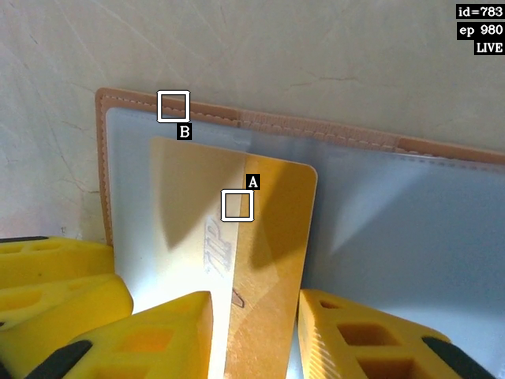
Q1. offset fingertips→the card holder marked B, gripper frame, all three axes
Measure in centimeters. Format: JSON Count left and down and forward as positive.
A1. {"left_cm": 2.7, "down_cm": -5.2, "forward_cm": 3.8}

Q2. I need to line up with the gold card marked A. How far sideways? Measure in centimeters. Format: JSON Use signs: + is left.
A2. {"left_cm": 0.5}

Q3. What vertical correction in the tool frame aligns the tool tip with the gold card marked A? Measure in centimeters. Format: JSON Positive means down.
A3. {"down_cm": -2.9}

